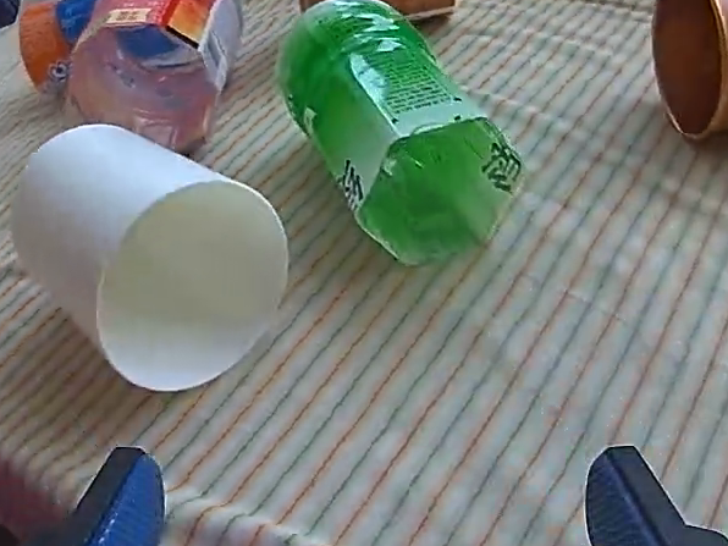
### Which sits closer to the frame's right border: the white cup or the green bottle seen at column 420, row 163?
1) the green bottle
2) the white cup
1)

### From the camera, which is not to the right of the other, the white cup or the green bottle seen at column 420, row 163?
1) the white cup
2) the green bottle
1)

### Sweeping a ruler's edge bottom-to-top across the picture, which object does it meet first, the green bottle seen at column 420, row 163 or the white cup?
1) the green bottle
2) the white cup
2)

